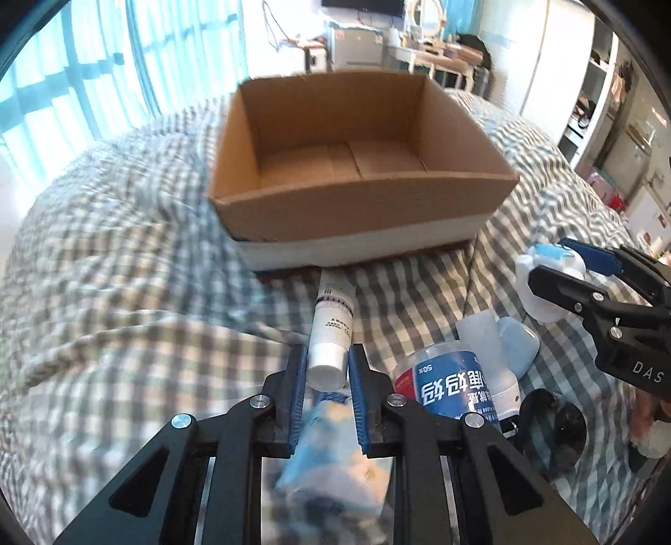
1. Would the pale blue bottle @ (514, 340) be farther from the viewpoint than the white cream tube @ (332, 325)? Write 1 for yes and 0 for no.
1
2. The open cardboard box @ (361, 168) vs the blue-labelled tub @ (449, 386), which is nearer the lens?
the blue-labelled tub
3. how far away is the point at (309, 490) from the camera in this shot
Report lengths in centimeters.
10.0 cm
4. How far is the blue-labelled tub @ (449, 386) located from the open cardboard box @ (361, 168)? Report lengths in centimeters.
24.0 cm
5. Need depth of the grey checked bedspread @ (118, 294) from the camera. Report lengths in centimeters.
14.7 cm
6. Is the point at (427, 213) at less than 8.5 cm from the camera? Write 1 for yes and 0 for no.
0
